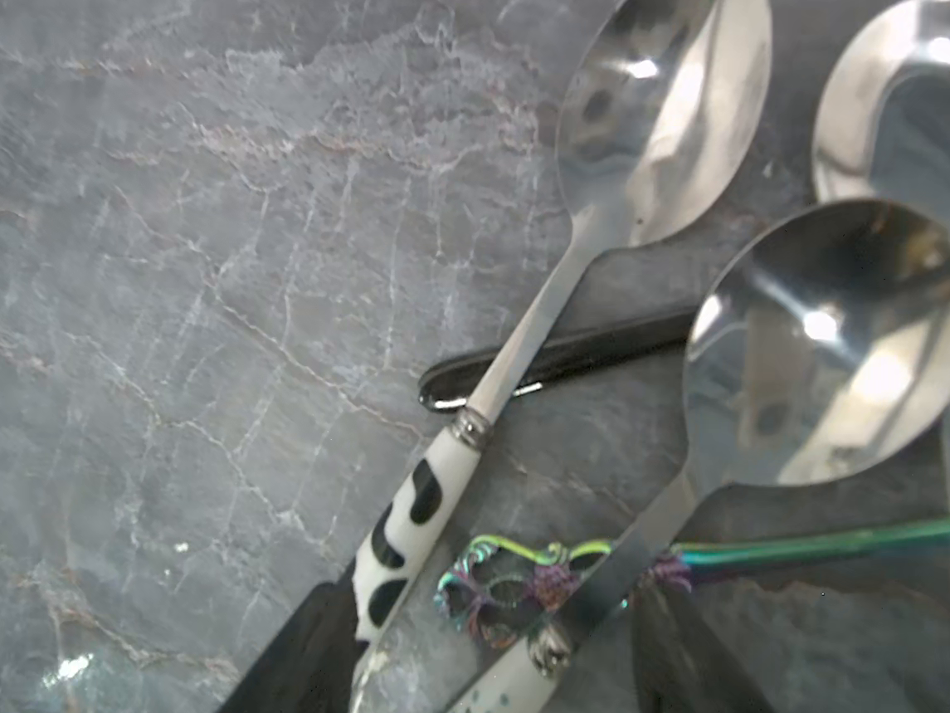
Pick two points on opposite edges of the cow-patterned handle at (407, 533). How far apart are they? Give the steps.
Actual span ≈ 1.3 cm
Edge pixels: (379, 517), (432, 548)
Span in pixels = √((432 − 379)² + (548 − 517)²) = 61 px
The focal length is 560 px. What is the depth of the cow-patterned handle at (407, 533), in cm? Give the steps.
Distance = focal length × actual span ÷ span in pixels = 560 × 1.3 ÷ 61 = 11.9 cm
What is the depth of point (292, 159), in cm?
14.8
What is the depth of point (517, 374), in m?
0.12
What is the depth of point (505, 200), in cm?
12.7
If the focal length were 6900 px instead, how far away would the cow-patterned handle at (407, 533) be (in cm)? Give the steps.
Distance = focal length × actual span ÷ span in pixels = 6900 × 1.3 ÷ 61 = 147.0 cm
